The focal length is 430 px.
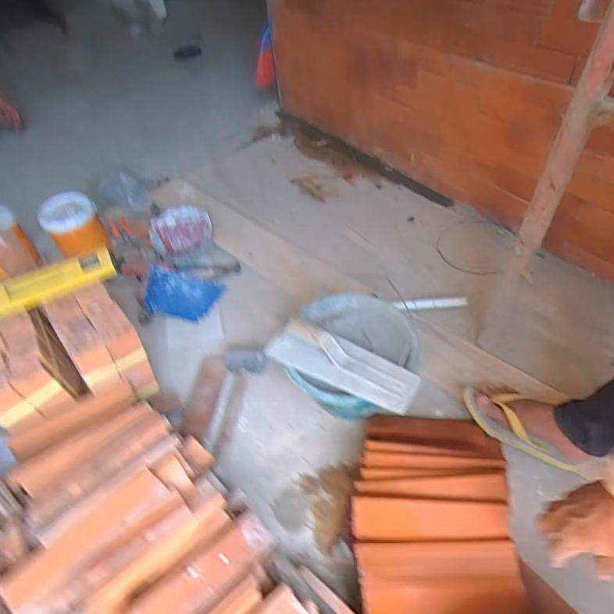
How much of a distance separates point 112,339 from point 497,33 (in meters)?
1.129

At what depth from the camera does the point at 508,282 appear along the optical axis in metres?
1.167

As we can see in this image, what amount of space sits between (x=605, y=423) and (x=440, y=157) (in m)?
0.921

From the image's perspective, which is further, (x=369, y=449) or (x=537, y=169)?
(x=537, y=169)

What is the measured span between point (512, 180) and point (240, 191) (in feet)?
2.850

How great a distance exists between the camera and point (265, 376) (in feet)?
3.418

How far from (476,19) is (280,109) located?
0.981 metres

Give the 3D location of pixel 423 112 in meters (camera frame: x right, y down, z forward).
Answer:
(0.349, -0.585, 1.308)

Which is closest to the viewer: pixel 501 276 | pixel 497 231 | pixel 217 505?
pixel 217 505

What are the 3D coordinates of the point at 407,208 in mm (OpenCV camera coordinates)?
(332, -327, 1438)

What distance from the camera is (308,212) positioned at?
58.05 inches

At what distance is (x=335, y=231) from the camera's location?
4.514 ft

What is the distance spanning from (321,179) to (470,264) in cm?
63.5

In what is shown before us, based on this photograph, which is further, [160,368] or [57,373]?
[160,368]

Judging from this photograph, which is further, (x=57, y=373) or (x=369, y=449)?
(x=57, y=373)

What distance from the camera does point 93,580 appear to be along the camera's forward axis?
582 mm

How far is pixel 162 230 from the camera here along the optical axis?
1294 millimetres

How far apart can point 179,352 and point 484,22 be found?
3.605ft

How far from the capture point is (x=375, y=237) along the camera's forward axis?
135.8 cm

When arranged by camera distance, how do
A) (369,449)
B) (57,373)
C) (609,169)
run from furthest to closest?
(609,169)
(57,373)
(369,449)

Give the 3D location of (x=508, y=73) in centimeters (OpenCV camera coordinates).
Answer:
(50.9, -59.0, 109.9)

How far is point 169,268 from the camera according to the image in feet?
4.108

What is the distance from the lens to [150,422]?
787 mm
